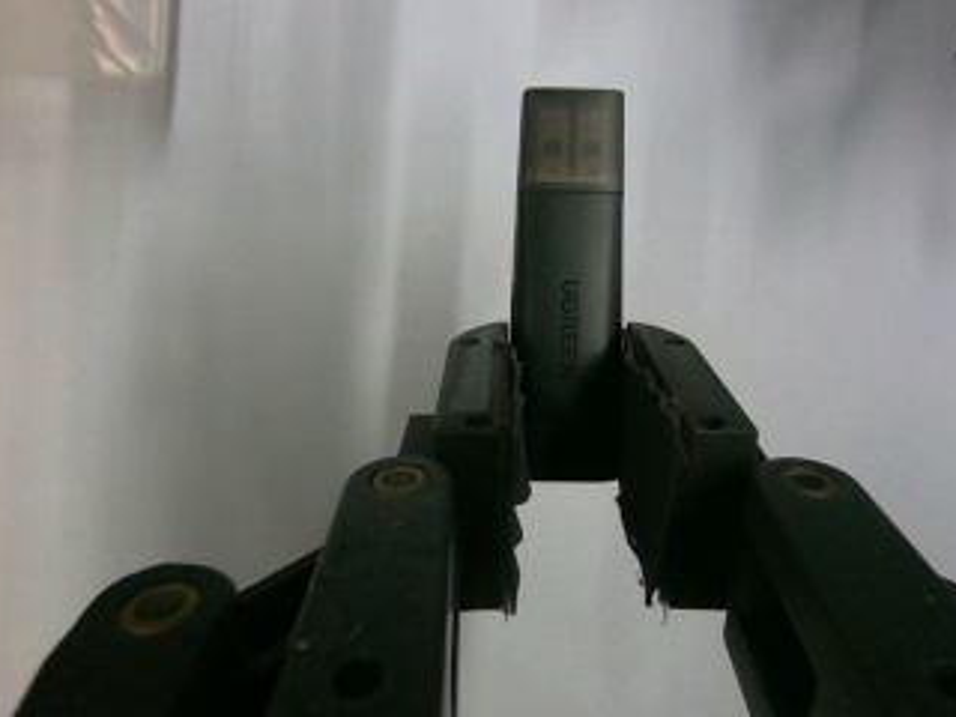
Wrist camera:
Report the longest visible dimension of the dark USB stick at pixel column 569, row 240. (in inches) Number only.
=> 2.1
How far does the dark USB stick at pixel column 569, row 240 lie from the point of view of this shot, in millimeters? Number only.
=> 90
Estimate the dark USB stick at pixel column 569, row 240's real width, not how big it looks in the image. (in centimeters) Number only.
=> 1.5
